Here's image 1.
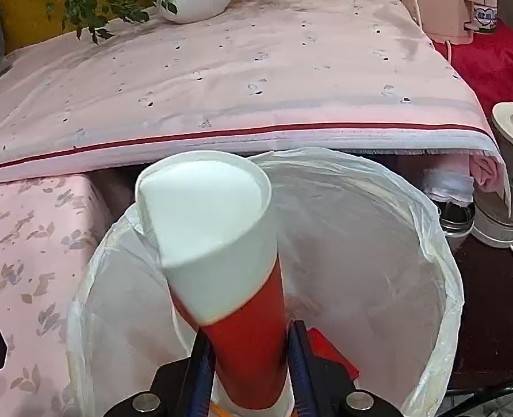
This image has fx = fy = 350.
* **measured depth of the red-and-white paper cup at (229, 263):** 8.1cm.
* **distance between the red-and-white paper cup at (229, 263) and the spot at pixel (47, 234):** 29.4cm.
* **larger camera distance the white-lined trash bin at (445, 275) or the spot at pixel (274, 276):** The white-lined trash bin at (445, 275).
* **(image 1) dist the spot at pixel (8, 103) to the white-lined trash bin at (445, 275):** 76.3cm.
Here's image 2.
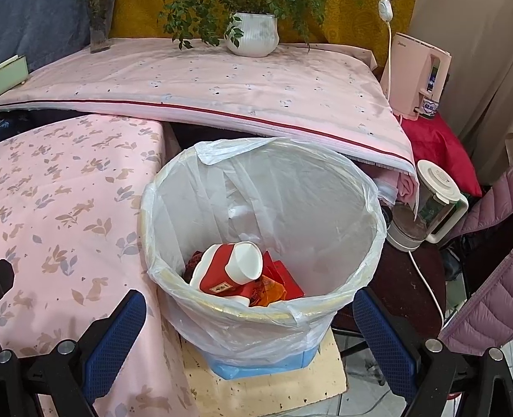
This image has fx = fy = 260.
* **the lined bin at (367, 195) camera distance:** 27.4cm.
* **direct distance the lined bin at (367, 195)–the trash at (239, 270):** 17.4cm.
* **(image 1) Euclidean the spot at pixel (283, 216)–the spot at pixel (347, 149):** 8.1cm.
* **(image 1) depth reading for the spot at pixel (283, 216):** 31.5cm.
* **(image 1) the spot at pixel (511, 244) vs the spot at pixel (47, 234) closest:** The spot at pixel (47, 234).
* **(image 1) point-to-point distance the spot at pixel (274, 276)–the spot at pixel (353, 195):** 18.4cm.
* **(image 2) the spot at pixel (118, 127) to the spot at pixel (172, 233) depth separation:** 9.2cm.
